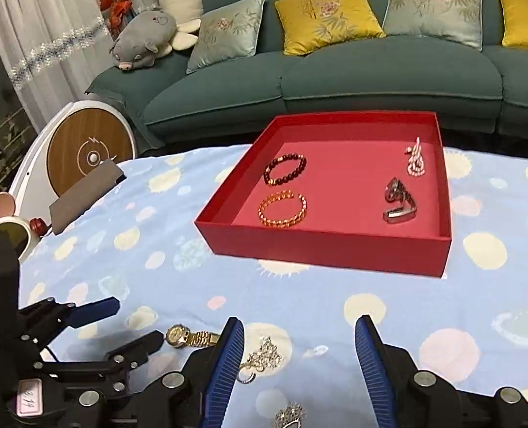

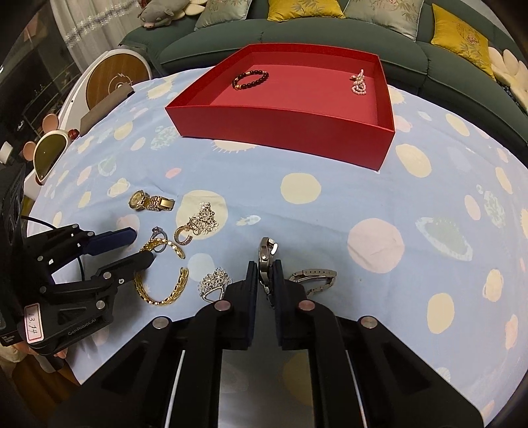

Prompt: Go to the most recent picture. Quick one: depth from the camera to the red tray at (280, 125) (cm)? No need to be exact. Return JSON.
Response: {"value_cm": 17}

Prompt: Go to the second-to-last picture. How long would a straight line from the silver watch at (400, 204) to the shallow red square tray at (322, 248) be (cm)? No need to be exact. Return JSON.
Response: {"value_cm": 12}

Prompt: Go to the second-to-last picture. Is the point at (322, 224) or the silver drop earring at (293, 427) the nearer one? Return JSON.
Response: {"value": "silver drop earring at (293, 427)"}

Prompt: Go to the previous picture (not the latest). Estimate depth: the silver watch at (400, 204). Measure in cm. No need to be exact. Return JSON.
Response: {"value_cm": 30}

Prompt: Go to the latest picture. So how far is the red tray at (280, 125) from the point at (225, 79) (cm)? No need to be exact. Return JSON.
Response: {"value_cm": 19}

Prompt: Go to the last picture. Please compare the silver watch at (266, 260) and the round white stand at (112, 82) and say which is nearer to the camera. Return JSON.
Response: {"value": "silver watch"}

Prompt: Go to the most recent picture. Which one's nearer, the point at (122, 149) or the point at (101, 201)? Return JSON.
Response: {"value": "point at (101, 201)"}

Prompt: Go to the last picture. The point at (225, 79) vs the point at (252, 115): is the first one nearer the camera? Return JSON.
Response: {"value": false}

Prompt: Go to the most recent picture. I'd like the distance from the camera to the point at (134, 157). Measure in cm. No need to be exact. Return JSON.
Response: {"value_cm": 24}

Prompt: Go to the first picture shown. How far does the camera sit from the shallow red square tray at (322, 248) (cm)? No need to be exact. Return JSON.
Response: {"value_cm": 25}

